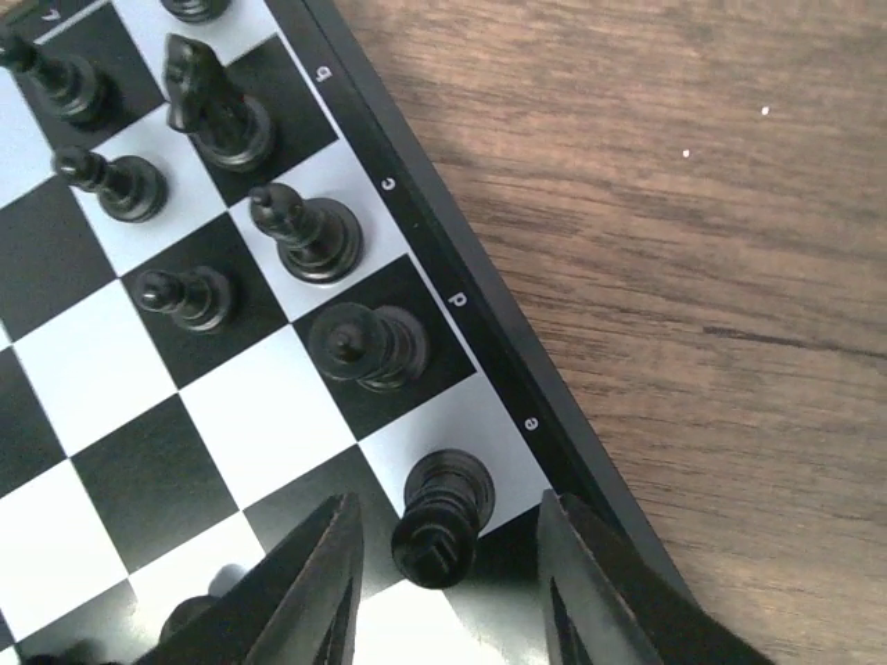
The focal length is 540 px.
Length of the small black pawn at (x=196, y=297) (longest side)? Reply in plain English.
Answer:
The actual length of the small black pawn at (x=196, y=297) is close to 21 mm.
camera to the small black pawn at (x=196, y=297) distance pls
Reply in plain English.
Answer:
The small black pawn at (x=196, y=297) appears at a camera distance of 116 mm.
